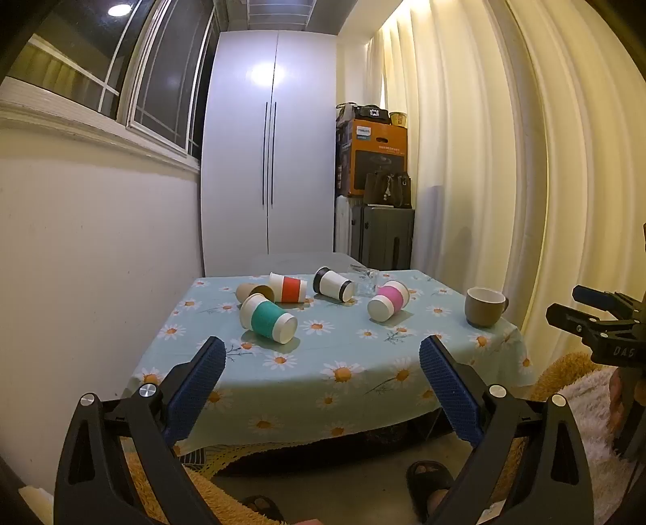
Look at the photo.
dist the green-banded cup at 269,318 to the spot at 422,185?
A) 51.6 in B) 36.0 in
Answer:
A
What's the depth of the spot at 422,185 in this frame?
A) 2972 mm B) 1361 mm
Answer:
B
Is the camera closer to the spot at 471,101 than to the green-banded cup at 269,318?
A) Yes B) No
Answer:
B
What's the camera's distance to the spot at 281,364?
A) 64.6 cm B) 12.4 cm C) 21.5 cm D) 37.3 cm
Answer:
D
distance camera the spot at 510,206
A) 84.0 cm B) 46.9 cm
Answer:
A
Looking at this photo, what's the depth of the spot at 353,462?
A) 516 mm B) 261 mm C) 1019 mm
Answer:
A
